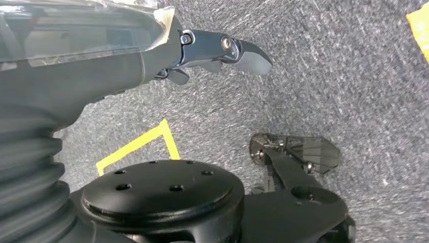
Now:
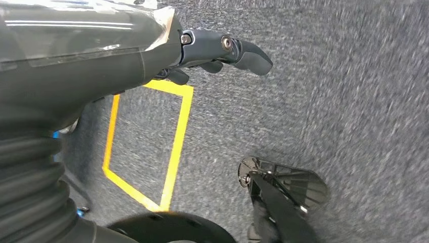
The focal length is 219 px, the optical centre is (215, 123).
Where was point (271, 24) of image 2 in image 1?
out of view
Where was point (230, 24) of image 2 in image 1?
out of view
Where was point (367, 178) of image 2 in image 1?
[377, 138]
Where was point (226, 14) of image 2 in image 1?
out of view
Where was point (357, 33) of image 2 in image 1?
out of view
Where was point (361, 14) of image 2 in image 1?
out of view
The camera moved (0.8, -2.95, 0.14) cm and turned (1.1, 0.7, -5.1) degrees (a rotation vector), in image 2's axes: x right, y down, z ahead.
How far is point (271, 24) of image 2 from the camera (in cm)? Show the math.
In image 1: out of view, so can't triangulate
Depth ≈ 36.0 cm
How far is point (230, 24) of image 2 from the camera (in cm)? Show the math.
In image 1: out of view, so can't triangulate
Depth ≈ 39.5 cm
